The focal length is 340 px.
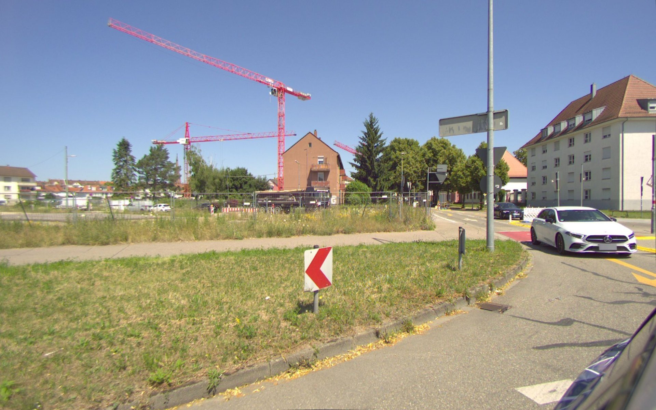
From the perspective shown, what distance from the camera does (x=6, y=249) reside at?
11.3 m

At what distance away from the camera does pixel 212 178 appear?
7089 centimetres

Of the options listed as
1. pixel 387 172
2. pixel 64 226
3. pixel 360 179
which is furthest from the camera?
pixel 387 172

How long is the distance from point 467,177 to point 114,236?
6362 cm

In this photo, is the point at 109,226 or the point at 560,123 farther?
the point at 560,123

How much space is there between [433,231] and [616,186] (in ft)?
147

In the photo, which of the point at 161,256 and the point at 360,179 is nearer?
the point at 161,256

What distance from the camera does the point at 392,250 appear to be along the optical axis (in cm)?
932

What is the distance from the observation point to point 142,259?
899 centimetres

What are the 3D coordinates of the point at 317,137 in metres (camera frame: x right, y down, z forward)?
(-1.01, -10.52, 58.29)

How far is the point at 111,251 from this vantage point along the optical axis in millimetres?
10886

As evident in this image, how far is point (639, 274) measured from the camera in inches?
278

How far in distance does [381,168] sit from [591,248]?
57061mm

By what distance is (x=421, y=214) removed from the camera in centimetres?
1822

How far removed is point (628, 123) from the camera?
141 feet

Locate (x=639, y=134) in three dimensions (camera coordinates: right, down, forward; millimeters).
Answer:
(39556, -8059, 42421)

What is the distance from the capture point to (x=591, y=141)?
164ft

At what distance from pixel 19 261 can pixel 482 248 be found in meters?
13.0

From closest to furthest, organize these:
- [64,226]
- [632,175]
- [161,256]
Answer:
[161,256] → [64,226] → [632,175]

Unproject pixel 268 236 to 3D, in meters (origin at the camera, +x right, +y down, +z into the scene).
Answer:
(-2.36, 1.46, 14.50)

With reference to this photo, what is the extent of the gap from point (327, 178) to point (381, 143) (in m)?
13.9

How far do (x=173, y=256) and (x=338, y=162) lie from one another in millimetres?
49723

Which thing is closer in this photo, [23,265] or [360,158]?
[23,265]
